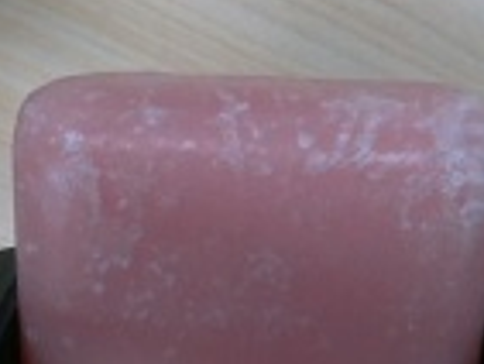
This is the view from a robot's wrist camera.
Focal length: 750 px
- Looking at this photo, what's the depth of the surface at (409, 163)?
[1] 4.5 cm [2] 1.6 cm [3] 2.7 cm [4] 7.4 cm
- [4] 7.4 cm
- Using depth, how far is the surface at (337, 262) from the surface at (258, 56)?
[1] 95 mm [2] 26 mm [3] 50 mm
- [1] 95 mm
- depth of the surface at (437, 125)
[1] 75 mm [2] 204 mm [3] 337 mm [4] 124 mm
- [1] 75 mm
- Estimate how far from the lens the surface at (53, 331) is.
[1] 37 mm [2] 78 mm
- [2] 78 mm
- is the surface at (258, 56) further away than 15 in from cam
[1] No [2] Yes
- [1] No
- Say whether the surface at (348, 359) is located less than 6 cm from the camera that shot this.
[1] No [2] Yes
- [1] No
